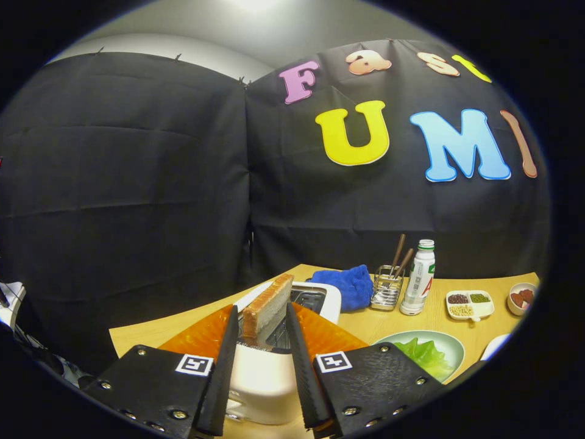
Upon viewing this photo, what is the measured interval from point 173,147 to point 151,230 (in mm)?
410

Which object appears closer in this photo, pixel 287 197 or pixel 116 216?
pixel 116 216

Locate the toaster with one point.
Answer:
(262,378)

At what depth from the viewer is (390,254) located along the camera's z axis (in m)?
0.65

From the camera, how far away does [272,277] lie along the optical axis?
3.329 feet

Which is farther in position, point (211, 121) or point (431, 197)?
point (211, 121)

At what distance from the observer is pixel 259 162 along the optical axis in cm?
101.1

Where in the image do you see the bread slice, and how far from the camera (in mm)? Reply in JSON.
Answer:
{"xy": [267, 303], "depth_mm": 159}

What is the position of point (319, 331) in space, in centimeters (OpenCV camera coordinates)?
(1.8, 7.2, 9.5)

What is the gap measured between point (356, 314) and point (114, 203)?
0.85 metres

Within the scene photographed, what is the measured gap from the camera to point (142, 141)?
1.833 feet

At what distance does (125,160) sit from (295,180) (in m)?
0.72

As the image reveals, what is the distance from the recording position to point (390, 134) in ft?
1.98

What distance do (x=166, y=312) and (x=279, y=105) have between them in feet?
4.21

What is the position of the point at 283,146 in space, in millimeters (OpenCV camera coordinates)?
(-33, -404, 909)

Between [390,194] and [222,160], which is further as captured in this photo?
[222,160]

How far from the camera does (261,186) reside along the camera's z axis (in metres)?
1.01

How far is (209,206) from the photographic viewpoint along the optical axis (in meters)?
0.85

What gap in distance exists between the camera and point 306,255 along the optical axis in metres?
0.88
